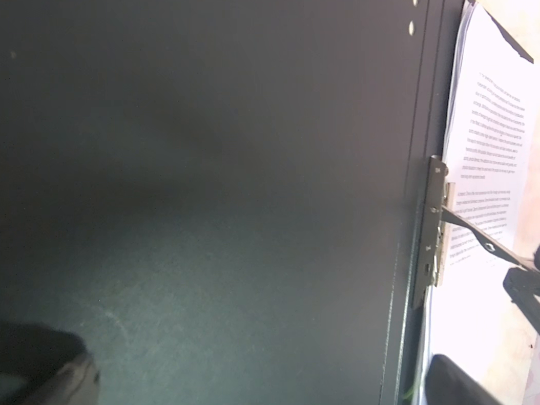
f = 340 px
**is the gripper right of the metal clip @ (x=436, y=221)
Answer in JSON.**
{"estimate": false}

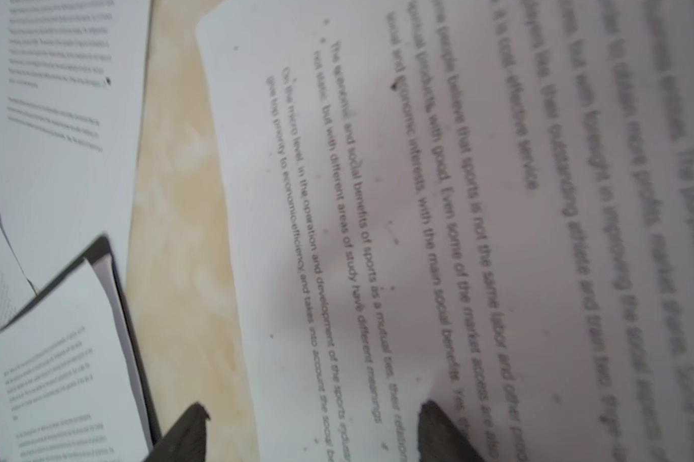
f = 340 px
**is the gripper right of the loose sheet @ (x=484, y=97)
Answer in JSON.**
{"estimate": false}

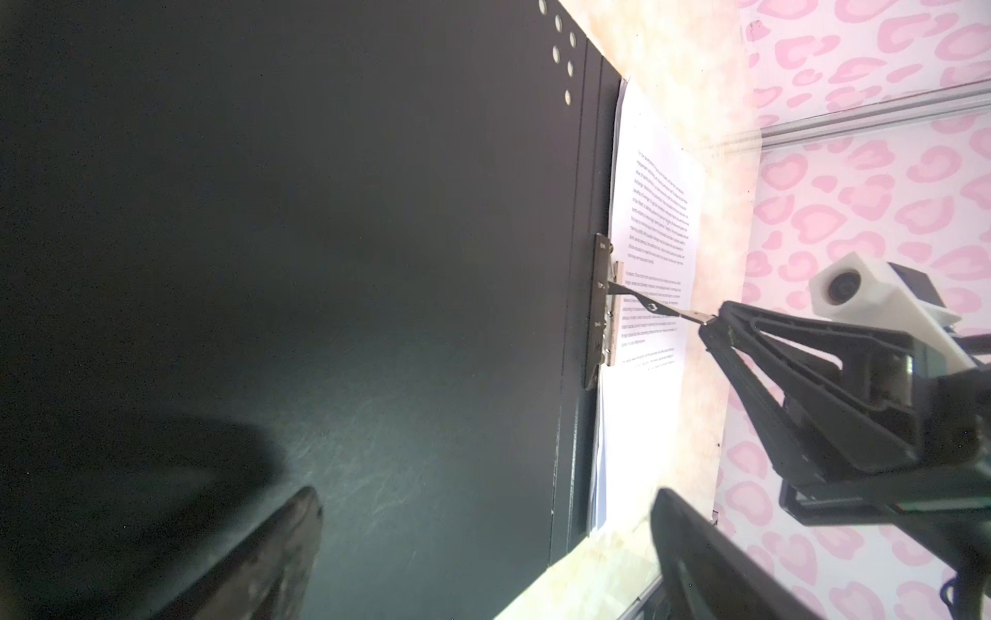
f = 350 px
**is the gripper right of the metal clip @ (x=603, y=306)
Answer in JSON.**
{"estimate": false}

